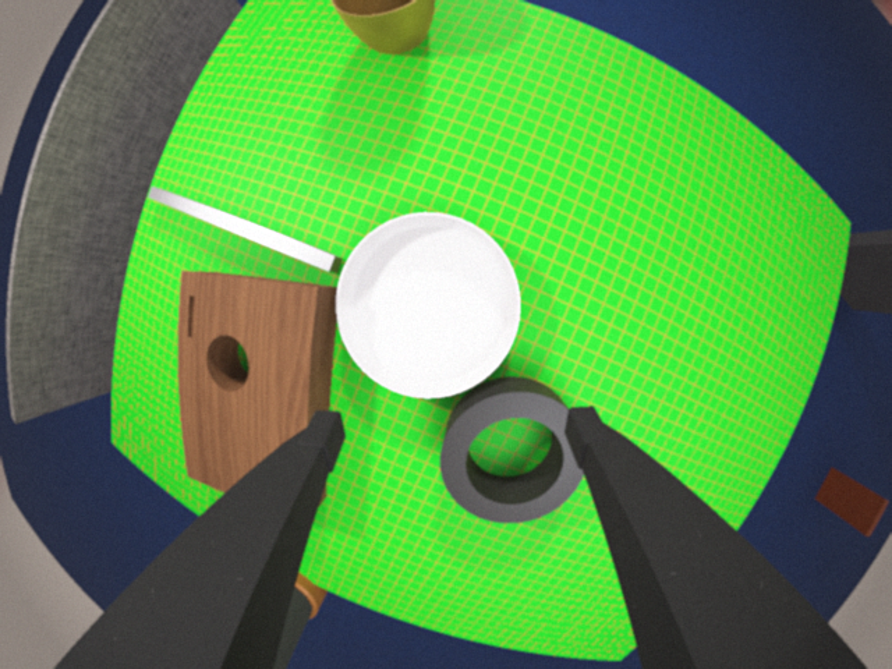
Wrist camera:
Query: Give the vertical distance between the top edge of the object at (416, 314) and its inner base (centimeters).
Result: 2.4
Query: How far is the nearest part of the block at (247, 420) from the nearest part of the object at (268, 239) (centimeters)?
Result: 1.3
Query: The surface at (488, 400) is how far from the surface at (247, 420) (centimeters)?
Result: 20.4
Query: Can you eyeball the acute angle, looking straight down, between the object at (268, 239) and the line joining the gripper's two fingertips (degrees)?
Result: 24
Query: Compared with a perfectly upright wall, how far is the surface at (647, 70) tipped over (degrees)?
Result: 90
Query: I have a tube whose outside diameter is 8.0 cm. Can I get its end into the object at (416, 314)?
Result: Yep.
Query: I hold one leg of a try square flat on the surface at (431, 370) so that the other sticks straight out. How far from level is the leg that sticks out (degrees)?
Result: 90
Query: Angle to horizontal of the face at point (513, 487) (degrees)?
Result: 90
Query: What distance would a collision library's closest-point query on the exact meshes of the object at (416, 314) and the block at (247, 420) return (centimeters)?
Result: 0.9
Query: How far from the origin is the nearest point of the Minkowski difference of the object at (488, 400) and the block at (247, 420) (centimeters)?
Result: 10.8
